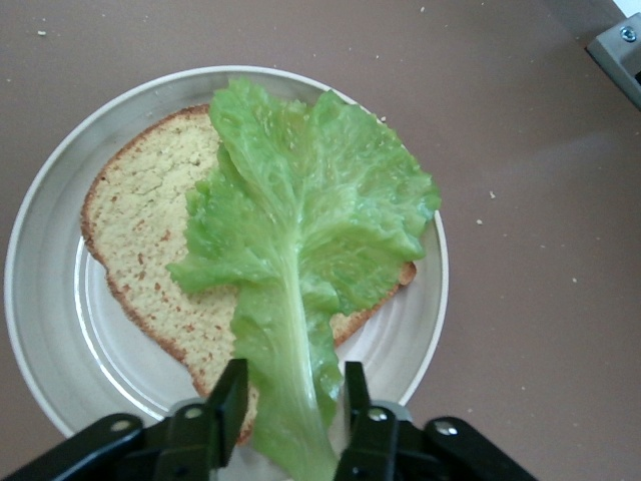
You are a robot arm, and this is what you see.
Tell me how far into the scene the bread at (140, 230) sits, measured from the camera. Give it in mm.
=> 175 mm
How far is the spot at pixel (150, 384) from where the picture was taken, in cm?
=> 17.9 cm
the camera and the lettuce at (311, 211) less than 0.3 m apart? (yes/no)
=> Yes
